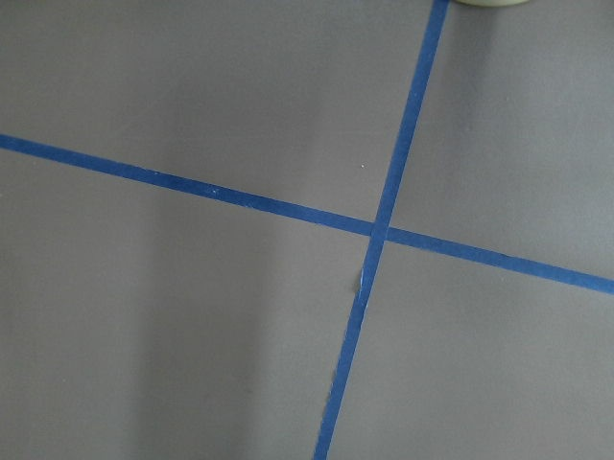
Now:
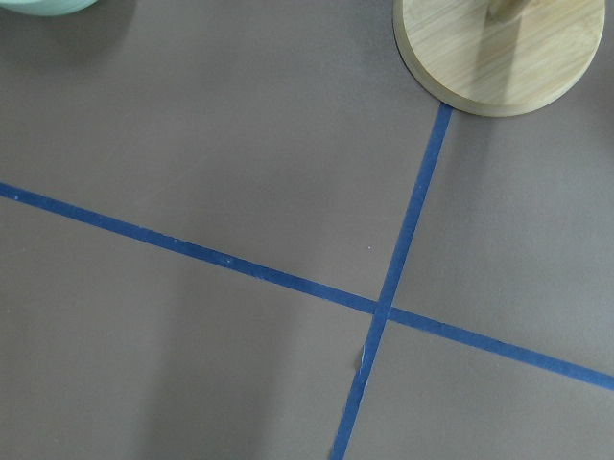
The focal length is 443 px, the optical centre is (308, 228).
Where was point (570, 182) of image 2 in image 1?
[582, 76]
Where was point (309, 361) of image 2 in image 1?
[307, 288]
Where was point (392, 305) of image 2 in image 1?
[390, 225]
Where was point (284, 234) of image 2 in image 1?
[270, 158]
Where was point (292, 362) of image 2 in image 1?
[289, 290]
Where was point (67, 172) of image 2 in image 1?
[32, 108]
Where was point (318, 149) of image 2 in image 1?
[300, 59]
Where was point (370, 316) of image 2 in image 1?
[367, 238]
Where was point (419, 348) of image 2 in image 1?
[420, 267]
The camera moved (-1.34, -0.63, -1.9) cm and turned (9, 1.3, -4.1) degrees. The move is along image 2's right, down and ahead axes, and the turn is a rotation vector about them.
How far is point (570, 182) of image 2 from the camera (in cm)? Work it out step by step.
Match in image 1: (582, 76)
Lens distortion: small
With the camera's turn undone = (582, 76) rotated by (-9, -1.3, 4.1) degrees = (566, 170)
Disparity in y = 170 − 182 = -12 px
Pixels from centre = 170 − 228 = -58 px
Depth = (focal length × move down − pixels from centre × move ahead) ÷ disparity = (443 × (-0.63) − (-58) × (-1.9)) ÷ (-12) = (-279.09 − 110.2) ÷ (-12) = -389.29 ÷ (-12) = 32.4 cm
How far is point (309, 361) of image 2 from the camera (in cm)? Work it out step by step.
Match in image 1: (307, 288)
Lens distortion: small
With the camera's turn undone = (307, 288) rotated by (-9, -1.3, 4.1) degrees = (290, 360)
Disparity in x = 290 − 309 = -19 px
Pixels from centre = 290 − 308 = -18 px
Depth = (focal length × move right − pixels from centre × move ahead) ÷ disparity = (443 × (-1.34) − (-18) × (-1.9)) ÷ (-19) = (-593.62 − 34.2) ÷ (-19) = -627.82 ÷ (-19) = 33.0 cm
